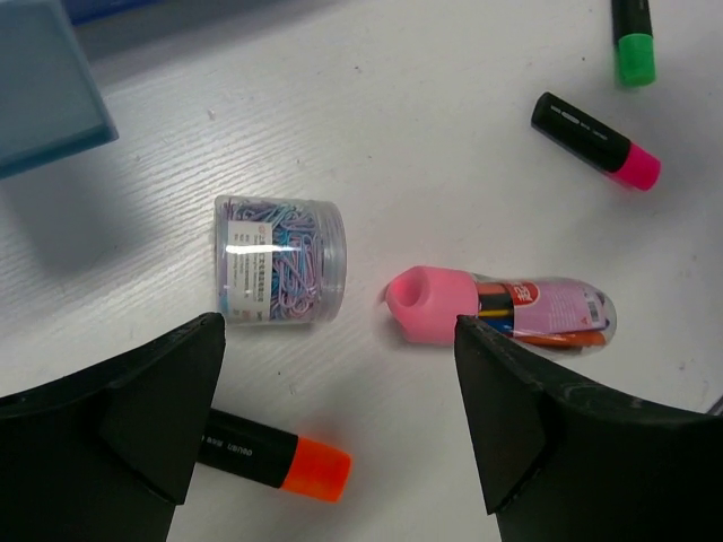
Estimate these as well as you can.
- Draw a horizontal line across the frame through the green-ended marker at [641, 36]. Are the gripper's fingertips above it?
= no
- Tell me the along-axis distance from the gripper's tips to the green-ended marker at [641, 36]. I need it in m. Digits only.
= 0.26
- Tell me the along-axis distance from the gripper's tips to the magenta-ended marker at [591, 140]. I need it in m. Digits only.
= 0.18
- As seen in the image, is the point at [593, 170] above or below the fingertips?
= above
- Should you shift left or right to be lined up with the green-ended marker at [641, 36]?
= right
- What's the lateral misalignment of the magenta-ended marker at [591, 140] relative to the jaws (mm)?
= 167 to the right
